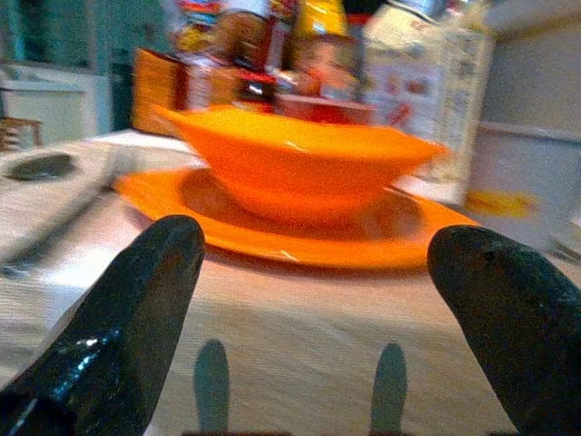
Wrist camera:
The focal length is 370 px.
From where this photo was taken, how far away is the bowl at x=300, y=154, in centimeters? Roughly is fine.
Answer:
Roughly 17 centimeters.
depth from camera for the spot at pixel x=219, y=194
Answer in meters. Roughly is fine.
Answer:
Estimated at 0.26 meters.
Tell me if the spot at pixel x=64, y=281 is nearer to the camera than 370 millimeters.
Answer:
Yes.
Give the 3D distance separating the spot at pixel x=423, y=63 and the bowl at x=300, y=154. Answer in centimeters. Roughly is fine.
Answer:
35 centimeters or so.
